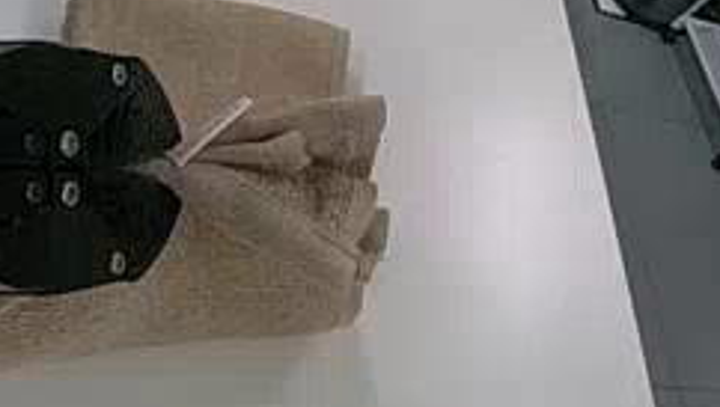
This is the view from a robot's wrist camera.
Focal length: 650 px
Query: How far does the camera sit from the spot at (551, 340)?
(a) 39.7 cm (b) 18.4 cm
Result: a
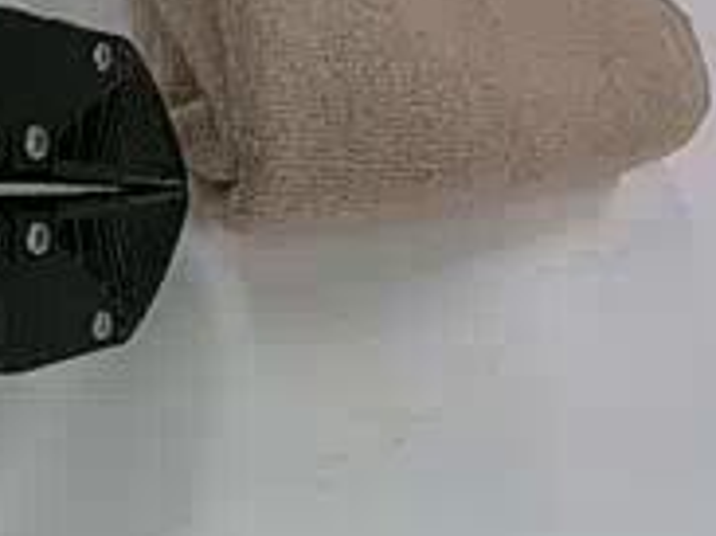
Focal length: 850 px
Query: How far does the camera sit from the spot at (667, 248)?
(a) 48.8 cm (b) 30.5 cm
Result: b
